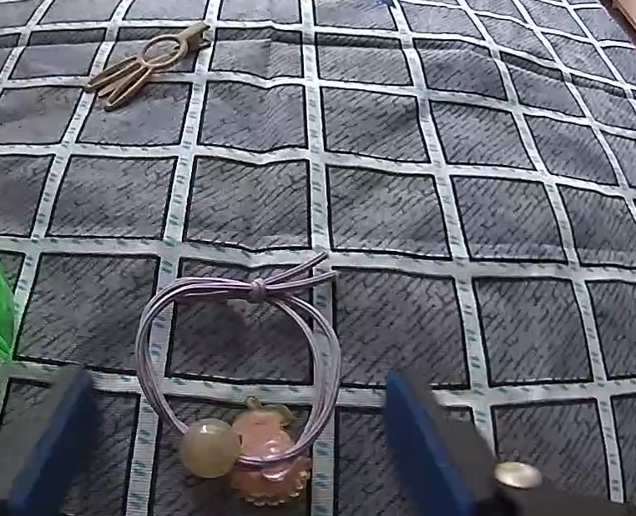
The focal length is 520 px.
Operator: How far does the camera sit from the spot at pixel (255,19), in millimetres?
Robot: The camera is 210 mm from the spot at pixel (255,19).
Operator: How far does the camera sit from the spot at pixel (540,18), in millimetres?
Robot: The camera is 252 mm from the spot at pixel (540,18).
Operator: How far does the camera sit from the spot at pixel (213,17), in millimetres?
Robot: The camera is 208 mm from the spot at pixel (213,17).
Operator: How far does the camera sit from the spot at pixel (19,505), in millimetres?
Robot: The camera is 61 mm from the spot at pixel (19,505).
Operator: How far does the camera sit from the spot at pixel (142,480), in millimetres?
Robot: The camera is 107 mm from the spot at pixel (142,480).
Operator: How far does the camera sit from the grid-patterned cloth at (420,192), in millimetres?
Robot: The camera is 166 mm from the grid-patterned cloth at (420,192).
